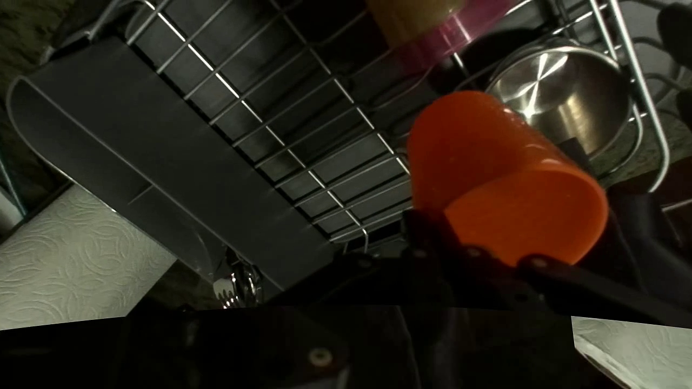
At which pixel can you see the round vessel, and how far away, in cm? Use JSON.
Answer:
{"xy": [576, 102], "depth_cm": 26.4}

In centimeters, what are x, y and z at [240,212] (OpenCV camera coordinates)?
(-9.9, 1.5, 35.9)

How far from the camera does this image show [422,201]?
16.7 cm

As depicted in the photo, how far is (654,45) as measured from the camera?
0.290 metres

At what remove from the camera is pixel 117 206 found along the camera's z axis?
318 mm

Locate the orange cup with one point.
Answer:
[487,141]

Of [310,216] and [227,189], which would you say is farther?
[310,216]

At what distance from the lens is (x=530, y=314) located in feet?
0.297

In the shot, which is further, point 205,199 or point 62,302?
point 62,302

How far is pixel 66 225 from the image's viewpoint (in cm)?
40.4

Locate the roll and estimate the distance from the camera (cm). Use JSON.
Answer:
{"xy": [80, 259], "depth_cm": 39.4}

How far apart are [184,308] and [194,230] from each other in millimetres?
448

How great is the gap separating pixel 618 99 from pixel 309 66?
22.2cm

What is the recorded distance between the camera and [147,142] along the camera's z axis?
1.008 feet

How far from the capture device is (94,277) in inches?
15.71

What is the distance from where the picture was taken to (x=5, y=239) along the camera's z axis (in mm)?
389

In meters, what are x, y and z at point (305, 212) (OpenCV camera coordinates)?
(-0.049, 0.018, 0.445)

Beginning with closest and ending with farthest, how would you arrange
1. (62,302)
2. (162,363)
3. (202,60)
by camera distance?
(162,363)
(202,60)
(62,302)

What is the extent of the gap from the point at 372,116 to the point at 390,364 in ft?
0.955

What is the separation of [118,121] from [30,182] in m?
0.409
